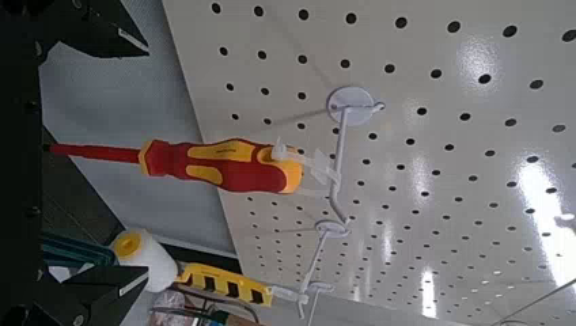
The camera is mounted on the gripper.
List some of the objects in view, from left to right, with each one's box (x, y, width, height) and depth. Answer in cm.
- red yellow screwdriver: [45, 139, 258, 55]; 15.9 cm
- white roll: [111, 230, 67, 62]; 28.2 cm
- white pegboard: [164, 0, 412, 323]; 25.6 cm
- white pegboard hook: [298, 220, 51, 99]; 34.1 cm
- white pegboard hook: [307, 281, 27, 45]; 46.8 cm
- white pegboard hook: [326, 87, 60, 137]; 21.5 cm

